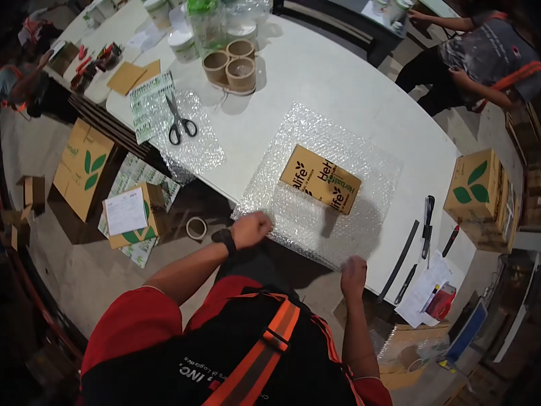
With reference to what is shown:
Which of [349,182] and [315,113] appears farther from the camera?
[315,113]

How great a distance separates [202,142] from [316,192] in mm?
370

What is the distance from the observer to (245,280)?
49.4cm

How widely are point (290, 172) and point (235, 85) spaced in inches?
13.60

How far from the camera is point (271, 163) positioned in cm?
60.0

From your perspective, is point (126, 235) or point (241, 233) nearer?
point (241, 233)

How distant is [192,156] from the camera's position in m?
0.593

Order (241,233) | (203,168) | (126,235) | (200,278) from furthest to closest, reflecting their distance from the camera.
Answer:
1. (126,235)
2. (203,168)
3. (241,233)
4. (200,278)

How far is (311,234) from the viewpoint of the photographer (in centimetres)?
59.4

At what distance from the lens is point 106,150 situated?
2.383 feet

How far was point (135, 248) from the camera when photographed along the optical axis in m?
0.797

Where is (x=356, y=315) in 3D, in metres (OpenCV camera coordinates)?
(0.220, 0.285, 0.439)

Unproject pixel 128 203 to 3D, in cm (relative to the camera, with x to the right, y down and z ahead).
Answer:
(-54.4, -0.1, 66.3)

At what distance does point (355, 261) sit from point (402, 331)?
0.519 meters

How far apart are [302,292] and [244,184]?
0.991 meters

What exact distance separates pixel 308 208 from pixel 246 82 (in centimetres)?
43.4

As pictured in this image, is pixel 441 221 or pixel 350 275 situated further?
pixel 441 221

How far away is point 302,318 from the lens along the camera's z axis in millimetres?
345

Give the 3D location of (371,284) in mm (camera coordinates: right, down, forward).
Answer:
(339, 271, 599)

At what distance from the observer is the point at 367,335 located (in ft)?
1.302

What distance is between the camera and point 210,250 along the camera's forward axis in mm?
422

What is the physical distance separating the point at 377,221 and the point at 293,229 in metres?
0.284

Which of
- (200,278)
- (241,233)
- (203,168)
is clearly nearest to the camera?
(200,278)
